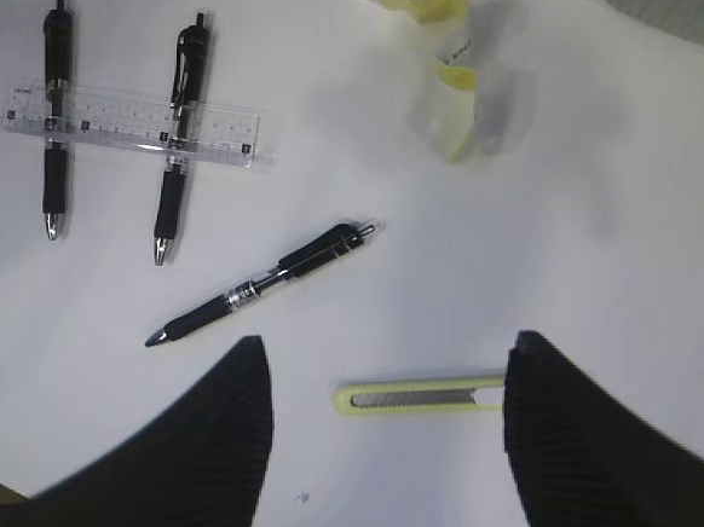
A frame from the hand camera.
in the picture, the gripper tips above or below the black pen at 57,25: Below
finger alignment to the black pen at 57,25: Left by 19 cm and up by 3 cm
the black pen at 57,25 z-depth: 36 cm
